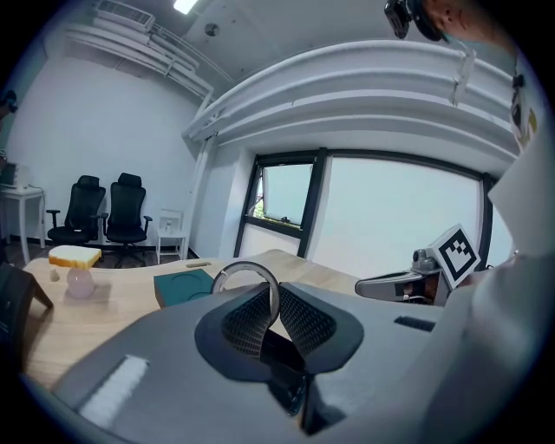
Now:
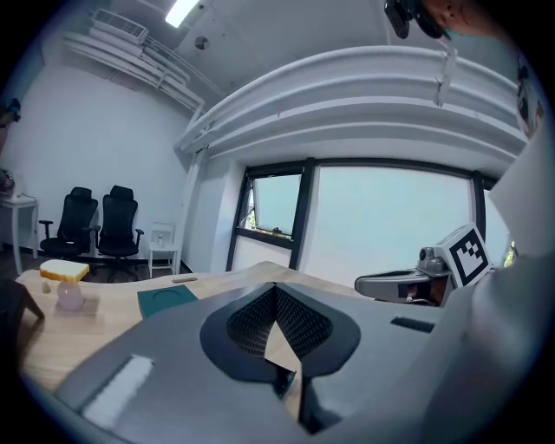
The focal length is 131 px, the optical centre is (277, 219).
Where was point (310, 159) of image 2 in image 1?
[323, 149]
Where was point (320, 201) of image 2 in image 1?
[331, 192]
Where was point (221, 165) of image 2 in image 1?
[231, 152]
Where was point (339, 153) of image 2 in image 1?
[352, 144]
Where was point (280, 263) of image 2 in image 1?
[289, 251]
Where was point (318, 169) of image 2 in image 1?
[330, 159]
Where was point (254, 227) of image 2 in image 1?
[262, 216]
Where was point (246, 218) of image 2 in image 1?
[255, 207]
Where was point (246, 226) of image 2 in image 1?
[255, 215]
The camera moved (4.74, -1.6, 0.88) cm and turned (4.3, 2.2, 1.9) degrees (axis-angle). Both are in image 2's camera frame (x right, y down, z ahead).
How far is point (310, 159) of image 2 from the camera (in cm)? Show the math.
Match in image 1: (323, 149)
Lens distortion: too large to triangulate
Estimated depth ≈ 127.4 cm
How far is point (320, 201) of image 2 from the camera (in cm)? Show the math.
Match in image 1: (331, 192)
Lens distortion: small
With the camera's turn undone = (331, 192) rotated by (-4.3, -2.2, -1.9) degrees = (324, 201)
Disparity in x = 324 - 320 = 4 px, too small to triangulate
Estimated depth ≈ 126.9 cm
